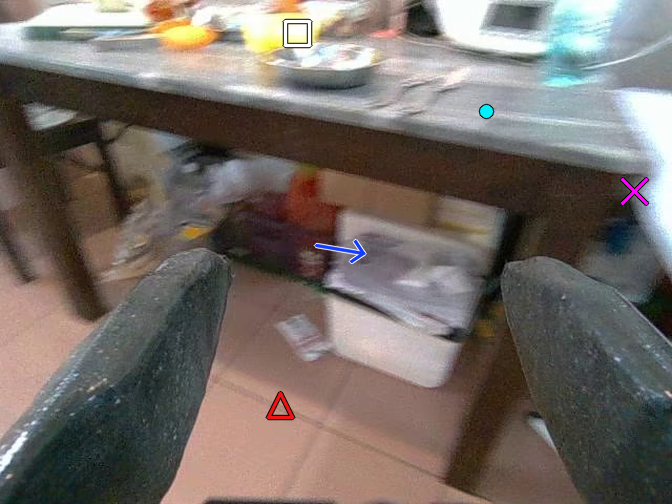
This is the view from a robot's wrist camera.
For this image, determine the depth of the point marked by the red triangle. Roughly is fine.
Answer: 39 inches
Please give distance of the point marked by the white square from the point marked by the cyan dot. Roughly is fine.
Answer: 12 inches
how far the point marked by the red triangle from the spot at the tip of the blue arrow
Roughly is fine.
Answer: 16 inches
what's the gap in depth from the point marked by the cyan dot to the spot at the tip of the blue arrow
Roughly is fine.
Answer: 21 inches
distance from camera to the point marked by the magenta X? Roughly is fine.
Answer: 17 inches
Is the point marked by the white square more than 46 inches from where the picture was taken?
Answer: No
